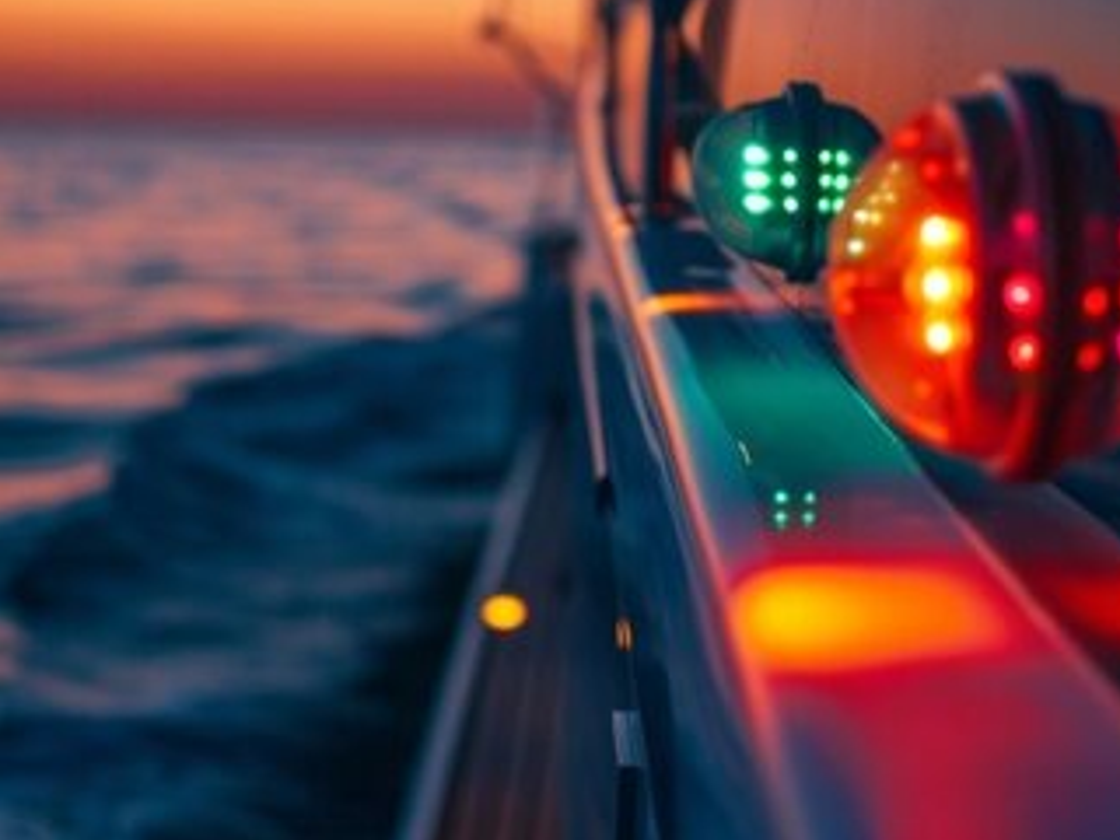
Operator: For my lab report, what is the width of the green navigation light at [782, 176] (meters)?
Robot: 0.099 m
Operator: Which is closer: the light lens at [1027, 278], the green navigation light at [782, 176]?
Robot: the light lens
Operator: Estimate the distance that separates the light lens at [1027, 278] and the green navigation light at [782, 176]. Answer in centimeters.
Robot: 44.5 cm
